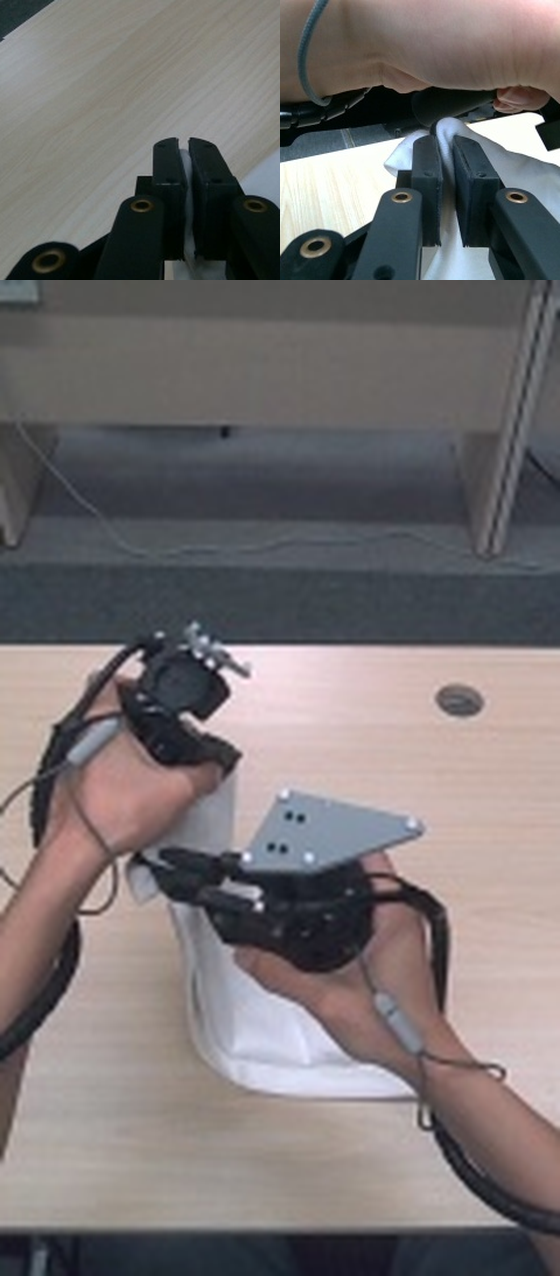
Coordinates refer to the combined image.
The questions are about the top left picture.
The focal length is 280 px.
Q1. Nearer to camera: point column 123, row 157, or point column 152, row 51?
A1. point column 123, row 157

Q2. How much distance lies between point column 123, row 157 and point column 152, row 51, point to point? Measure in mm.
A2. 130

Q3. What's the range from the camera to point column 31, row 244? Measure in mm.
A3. 263

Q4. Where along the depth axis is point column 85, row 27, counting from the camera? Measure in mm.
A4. 351

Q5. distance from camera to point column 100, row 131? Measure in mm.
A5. 295

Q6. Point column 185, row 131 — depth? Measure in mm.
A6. 281

